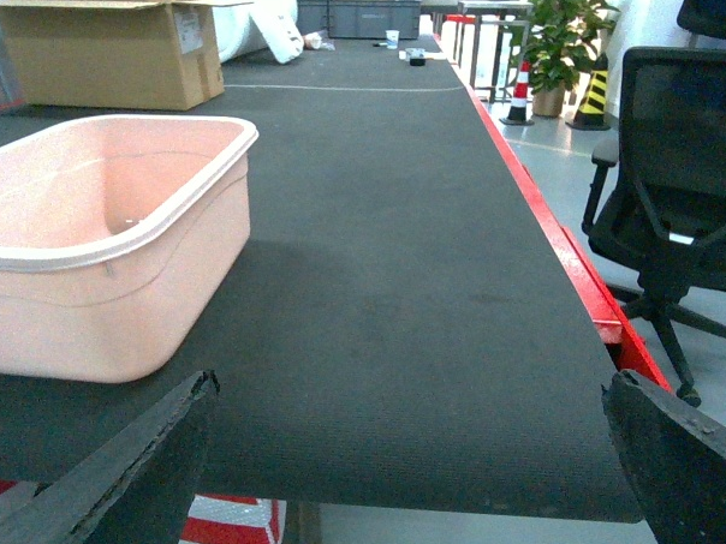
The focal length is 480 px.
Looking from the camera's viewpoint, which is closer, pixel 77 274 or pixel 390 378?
pixel 77 274

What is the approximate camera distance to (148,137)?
0.576 m

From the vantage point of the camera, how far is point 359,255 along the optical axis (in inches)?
23.41

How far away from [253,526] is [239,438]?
663 mm

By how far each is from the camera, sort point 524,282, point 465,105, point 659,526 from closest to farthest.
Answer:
point 659,526 < point 524,282 < point 465,105

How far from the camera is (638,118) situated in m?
1.267

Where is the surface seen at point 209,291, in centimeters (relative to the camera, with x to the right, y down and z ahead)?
(-15.2, 1.9, 47.7)

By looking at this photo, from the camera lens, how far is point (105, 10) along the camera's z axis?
42.26 inches

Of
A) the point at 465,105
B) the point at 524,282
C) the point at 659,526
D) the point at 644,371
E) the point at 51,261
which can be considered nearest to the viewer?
the point at 659,526

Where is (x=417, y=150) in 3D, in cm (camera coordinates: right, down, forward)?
(10.9, -24.3, 96.7)

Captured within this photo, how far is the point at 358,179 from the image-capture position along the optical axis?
829 millimetres

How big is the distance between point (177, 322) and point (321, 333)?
13.0 cm

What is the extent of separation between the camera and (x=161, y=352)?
1.294 ft

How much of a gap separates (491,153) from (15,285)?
84.2 cm

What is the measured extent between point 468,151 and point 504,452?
72.6 centimetres

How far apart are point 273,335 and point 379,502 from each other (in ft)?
0.588

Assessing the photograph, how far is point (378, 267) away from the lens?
571 mm

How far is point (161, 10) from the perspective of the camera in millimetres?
1127

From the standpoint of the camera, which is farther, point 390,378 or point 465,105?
point 465,105

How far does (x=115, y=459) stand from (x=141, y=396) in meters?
0.356

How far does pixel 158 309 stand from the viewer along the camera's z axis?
0.378 metres

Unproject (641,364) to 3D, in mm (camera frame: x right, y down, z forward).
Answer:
(263, 88, 451)

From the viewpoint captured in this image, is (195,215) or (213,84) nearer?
(195,215)
